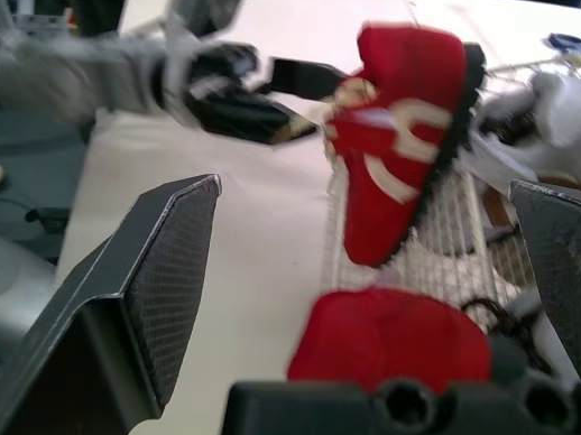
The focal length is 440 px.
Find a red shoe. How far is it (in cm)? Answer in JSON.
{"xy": [394, 139], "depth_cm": 22.8}
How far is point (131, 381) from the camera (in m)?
0.07
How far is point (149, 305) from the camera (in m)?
0.07
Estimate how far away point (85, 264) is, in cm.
6.4
